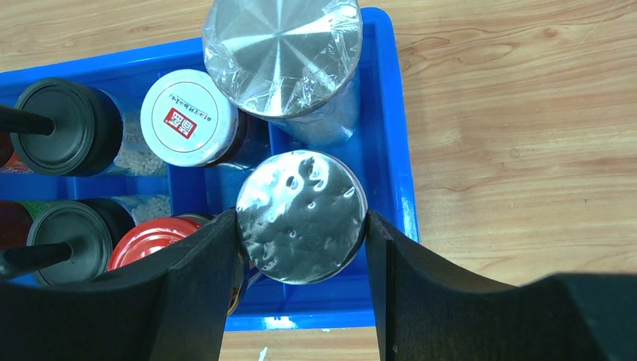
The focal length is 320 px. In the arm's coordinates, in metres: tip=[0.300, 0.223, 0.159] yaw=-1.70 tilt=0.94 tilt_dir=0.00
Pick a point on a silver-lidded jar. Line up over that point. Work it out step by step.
Silver-lidded jar: pixel (301, 202)
Going straight down, the gripper lands at: (302, 221)
Gap right in the picture: about 0.003 m
Gap up in the picture: about 0.008 m
Picture right, in the arm's axes = (cos(yaw), sin(yaw)) = (cos(-1.70), sin(-1.70)) = (-0.129, -0.992)
Picture up, in the arm's axes = (-sin(yaw), cos(yaw)) = (0.992, -0.129)
Move = gap right * picture right + gap up * picture up = 0.003 * (-0.129, -0.992) + 0.008 * (0.992, -0.129) = (0.008, -0.004) m
Goal = tip + move = (0.300, 0.223) + (0.008, -0.004) = (0.308, 0.219) m
Distance to move = sqrt(0.008^2 + (-0.004)^2) = 0.009 m
Lined up to begin with (within 0.02 m)? 0.009 < 0.02, so yes
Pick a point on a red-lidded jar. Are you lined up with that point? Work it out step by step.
Red-lidded jar: pixel (160, 232)
Going straight down, the gripper lands at: (302, 221)
Gap right in the picture: about -0.071 m
Gap up in the picture: about -0.007 m
Picture right, in the arm's axes = (cos(yaw), sin(yaw)) = (cos(-1.70), sin(-1.70)) = (-0.129, -0.992)
Picture up, in the arm's axes = (-sin(yaw), cos(yaw)) = (0.992, -0.129)
Move = gap right * picture right + gap up * picture up = -0.071 * (-0.129, -0.992) + (-0.007) * (0.992, -0.129) = (0.002, 0.071) m
Goal = tip + move = (0.300, 0.223) + (0.002, 0.071) = (0.302, 0.294) m
Distance to move = sqrt(0.002^2 + 0.071^2) = 0.071 m
Lined up (within 0.02 m)? 0.071 >= 0.02, so no
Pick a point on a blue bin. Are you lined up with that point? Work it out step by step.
Blue bin: pixel (330, 304)
Going straight down, the gripper lands at: (302, 221)
Gap right in the picture: about 0.004 m
Gap up in the picture: about -0.060 m
Picture right, in the arm's axes = (cos(yaw), sin(yaw)) = (cos(-1.70), sin(-1.70)) = (-0.129, -0.992)
Picture up, in the arm's axes = (-sin(yaw), cos(yaw)) = (0.992, -0.129)
Move = gap right * picture right + gap up * picture up = 0.004 * (-0.129, -0.992) + (-0.060) * (0.992, -0.129) = (-0.060, 0.004) m
Goal = tip + move = (0.300, 0.223) + (-0.060, 0.004) = (0.240, 0.227) m
Distance to move = sqrt((-0.060)^2 + 0.004^2) = 0.060 m
Lined up (within 0.02 m)? 0.060 >= 0.02, so no
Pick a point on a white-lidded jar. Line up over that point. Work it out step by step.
White-lidded jar: pixel (193, 124)
Going straight down, the gripper lands at: (302, 221)
Gap right in the picture: about -0.077 m
Gap up in the picture: about 0.056 m
Picture right, in the arm's axes = (cos(yaw), sin(yaw)) = (cos(-1.70), sin(-1.70)) = (-0.129, -0.992)
Picture up, in the arm's axes = (-sin(yaw), cos(yaw)) = (0.992, -0.129)
Move = gap right * picture right + gap up * picture up = -0.077 * (-0.129, -0.992) + 0.056 * (0.992, -0.129) = (0.065, 0.069) m
Goal = tip + move = (0.300, 0.223) + (0.065, 0.069) = (0.365, 0.292) m
Distance to move = sqrt(0.065^2 + 0.069^2) = 0.095 m
Lined up to begin with (within 0.02 m)? 0.095 >= 0.02, so no
